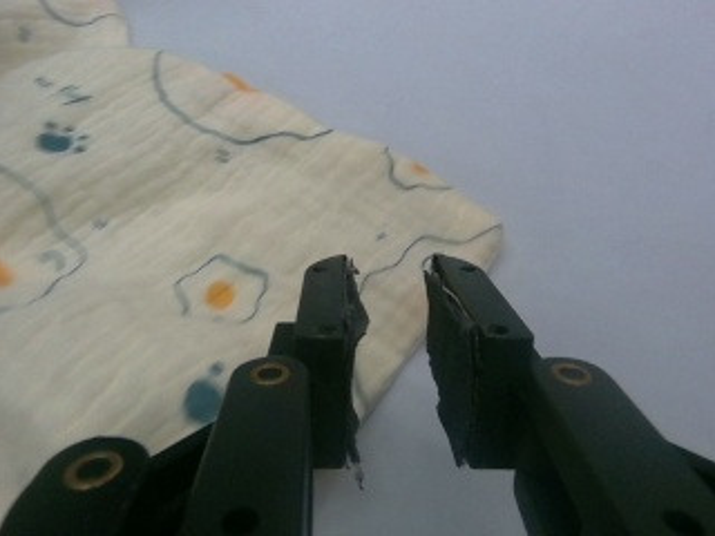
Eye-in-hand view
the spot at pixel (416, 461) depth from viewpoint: 0.131 m.
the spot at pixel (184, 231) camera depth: 0.188 m.
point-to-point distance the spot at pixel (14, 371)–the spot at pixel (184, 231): 0.074 m.
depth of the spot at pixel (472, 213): 0.171 m.
